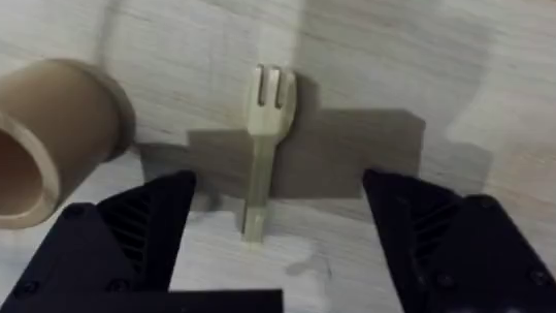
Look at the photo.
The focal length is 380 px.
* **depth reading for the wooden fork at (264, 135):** 19 cm
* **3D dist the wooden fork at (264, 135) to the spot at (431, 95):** 8 cm
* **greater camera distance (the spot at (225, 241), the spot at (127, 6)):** The spot at (225, 241)
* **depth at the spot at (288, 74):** 18 cm
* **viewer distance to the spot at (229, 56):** 18 cm
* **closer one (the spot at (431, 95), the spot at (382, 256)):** The spot at (431, 95)
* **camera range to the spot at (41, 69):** 17 cm
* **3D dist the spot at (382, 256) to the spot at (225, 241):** 10 cm
